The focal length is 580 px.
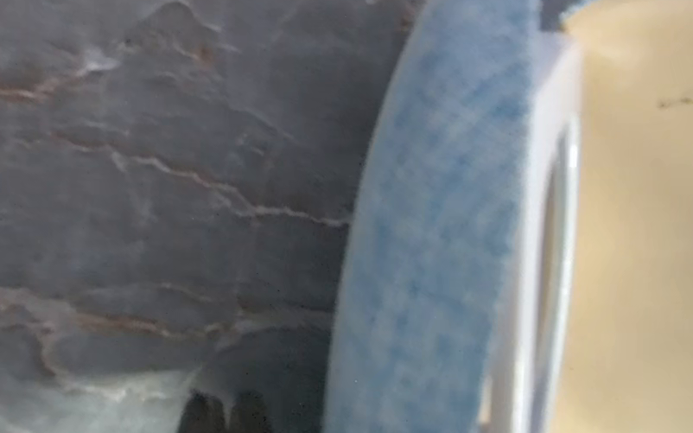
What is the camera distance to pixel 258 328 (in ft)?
0.38

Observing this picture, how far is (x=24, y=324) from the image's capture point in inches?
3.58

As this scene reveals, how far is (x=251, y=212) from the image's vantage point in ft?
0.34

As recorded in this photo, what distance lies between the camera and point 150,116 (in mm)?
87

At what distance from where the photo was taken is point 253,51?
0.09 metres

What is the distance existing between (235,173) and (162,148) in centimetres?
1.4

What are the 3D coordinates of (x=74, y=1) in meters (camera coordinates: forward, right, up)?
(0.074, -0.038, 0.028)

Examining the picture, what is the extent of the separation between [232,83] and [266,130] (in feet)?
0.03

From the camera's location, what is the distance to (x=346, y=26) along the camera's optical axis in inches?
3.84

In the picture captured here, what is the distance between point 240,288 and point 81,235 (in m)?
0.03

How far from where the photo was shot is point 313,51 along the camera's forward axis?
96 millimetres

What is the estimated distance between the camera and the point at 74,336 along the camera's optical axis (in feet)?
0.32

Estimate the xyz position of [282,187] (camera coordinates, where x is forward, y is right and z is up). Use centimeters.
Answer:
(10.4, -1.2, 0.5)

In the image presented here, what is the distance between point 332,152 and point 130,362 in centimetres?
5.0

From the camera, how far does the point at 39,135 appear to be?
0.08 m

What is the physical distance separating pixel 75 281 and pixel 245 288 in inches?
1.22

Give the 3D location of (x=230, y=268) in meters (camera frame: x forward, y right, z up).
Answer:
(0.106, -0.021, -0.009)
